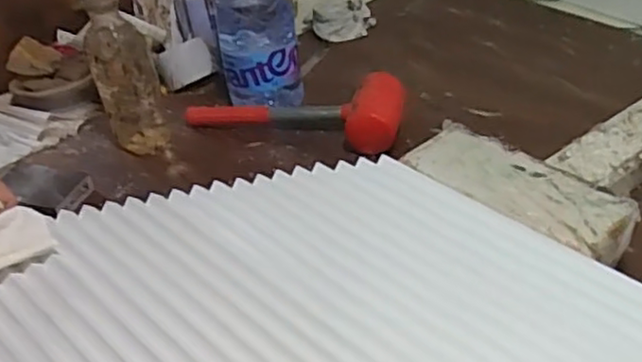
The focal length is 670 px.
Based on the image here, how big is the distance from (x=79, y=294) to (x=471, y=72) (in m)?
0.657

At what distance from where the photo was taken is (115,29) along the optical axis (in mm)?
842

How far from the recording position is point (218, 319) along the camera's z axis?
516 millimetres

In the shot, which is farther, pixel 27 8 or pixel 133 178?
pixel 27 8

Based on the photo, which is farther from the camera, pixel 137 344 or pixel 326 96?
pixel 326 96

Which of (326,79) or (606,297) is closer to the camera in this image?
(606,297)

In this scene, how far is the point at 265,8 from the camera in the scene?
0.870 meters

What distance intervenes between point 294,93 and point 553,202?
46.4 cm

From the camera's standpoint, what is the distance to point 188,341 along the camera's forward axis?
50.1cm

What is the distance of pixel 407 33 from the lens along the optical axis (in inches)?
43.90

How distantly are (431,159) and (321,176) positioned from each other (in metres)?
0.109

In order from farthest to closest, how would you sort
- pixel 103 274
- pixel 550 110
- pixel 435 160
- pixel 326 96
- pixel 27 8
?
1. pixel 27 8
2. pixel 326 96
3. pixel 550 110
4. pixel 435 160
5. pixel 103 274

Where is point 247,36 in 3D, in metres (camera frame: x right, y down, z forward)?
(-0.096, -0.192, 0.911)

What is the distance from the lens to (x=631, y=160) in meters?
0.717

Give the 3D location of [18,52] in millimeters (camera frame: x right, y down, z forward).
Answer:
(-455, -194, 1067)

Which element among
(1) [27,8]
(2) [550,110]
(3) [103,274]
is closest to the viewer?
(3) [103,274]

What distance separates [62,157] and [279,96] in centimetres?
29.7

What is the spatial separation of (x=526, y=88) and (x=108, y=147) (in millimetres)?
579

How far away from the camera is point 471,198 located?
0.591 m

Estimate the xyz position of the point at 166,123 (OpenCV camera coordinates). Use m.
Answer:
(-0.209, -0.078, 0.945)

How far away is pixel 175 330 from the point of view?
51.3cm

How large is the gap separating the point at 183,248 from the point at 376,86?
1.192 ft

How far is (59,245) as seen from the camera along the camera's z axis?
59.4 centimetres
